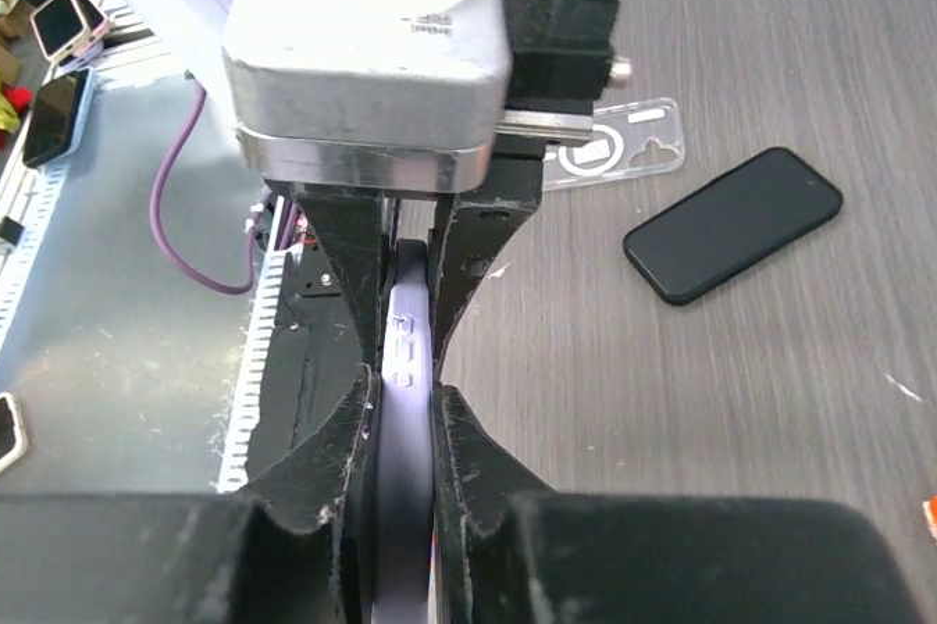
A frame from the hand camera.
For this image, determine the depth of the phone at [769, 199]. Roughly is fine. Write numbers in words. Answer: Eighteen inches
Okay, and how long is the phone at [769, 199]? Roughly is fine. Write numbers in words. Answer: Six inches
